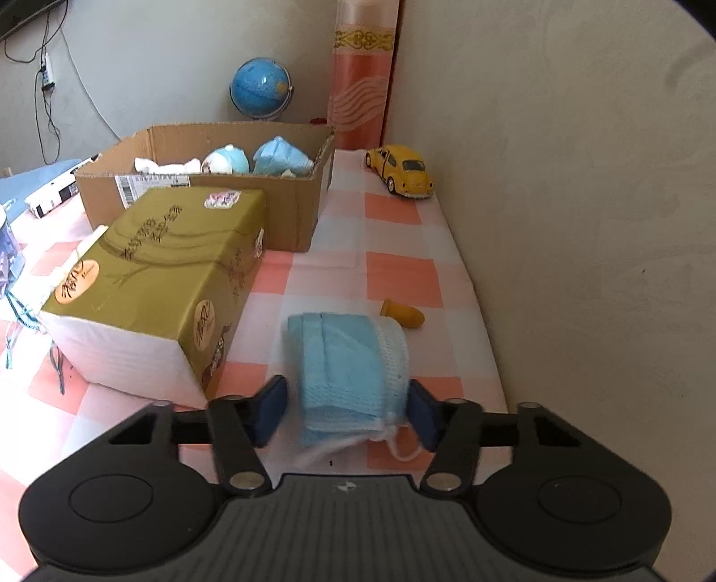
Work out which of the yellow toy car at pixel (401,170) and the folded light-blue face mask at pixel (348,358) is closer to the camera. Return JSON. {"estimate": "folded light-blue face mask"}
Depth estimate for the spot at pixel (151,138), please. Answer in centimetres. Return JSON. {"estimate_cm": 30.6}
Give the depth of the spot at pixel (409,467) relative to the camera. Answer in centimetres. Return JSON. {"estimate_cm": 14.6}
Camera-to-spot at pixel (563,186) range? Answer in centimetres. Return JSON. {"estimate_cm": 14.3}
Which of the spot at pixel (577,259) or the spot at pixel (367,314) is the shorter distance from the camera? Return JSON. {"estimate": "spot at pixel (577,259)"}
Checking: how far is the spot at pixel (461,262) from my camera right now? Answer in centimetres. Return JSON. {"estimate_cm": 27.0}
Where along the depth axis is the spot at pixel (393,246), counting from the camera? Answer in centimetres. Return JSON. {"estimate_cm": 27.5}
